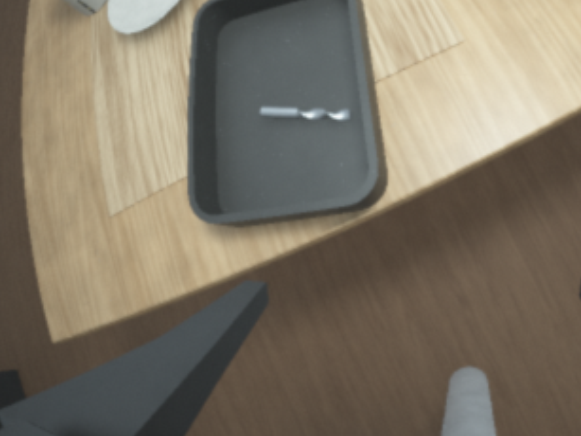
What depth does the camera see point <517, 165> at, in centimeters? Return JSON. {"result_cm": 87.0}
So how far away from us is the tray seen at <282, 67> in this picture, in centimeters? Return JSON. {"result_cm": 39.4}
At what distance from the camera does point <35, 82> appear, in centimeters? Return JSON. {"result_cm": 58.4}
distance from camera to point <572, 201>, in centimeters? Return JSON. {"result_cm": 81.3}
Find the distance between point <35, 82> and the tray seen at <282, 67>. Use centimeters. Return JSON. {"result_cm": 46.1}
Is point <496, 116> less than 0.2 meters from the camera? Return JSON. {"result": false}
